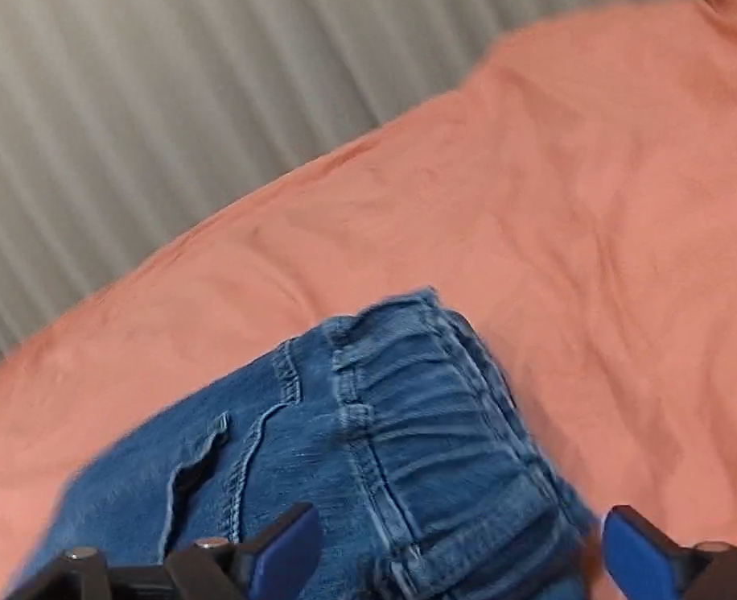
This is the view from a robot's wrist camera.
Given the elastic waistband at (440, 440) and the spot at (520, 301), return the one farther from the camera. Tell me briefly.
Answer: The spot at (520, 301) is further away.
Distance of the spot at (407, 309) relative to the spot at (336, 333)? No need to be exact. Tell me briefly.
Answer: About 37mm.
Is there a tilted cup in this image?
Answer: no
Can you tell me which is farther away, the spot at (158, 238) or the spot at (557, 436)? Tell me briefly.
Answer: The spot at (158, 238), by depth.
